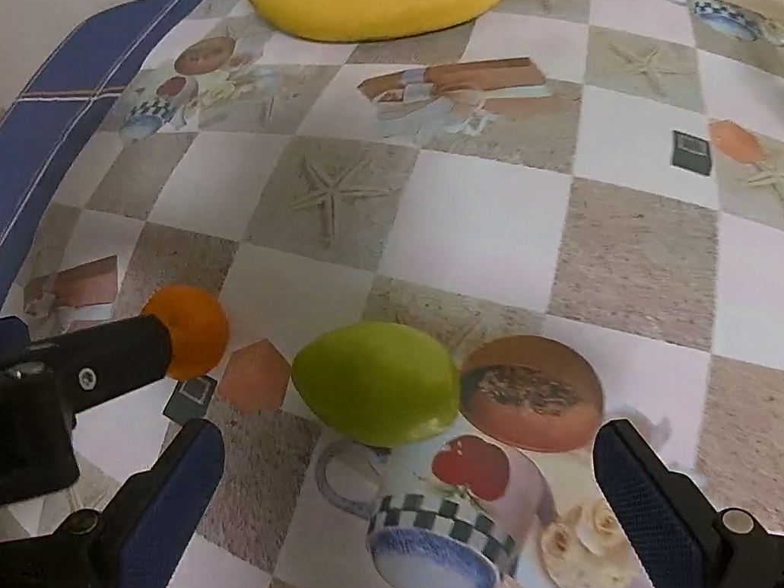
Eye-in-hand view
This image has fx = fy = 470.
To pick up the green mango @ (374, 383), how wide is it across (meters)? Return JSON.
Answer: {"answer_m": 0.049}
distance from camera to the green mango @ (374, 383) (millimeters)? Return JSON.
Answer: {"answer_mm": 134}
